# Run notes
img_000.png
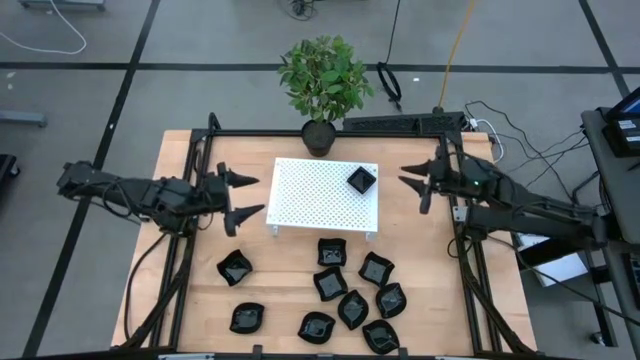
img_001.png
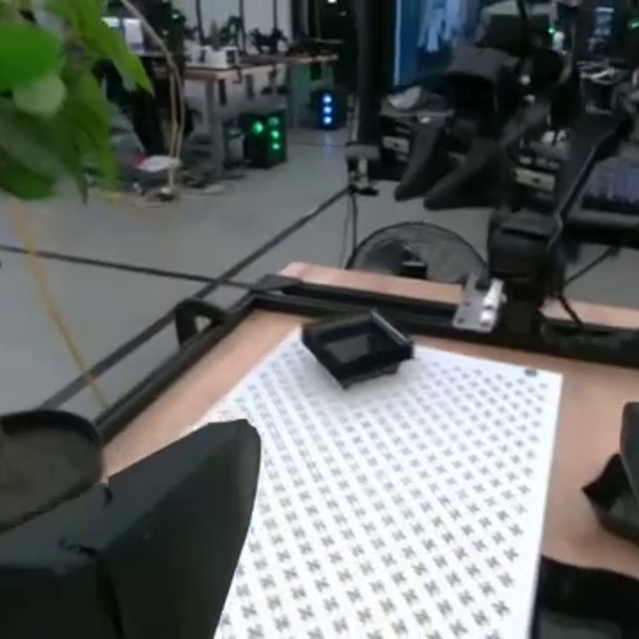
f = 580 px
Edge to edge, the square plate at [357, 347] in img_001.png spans 66 mm.
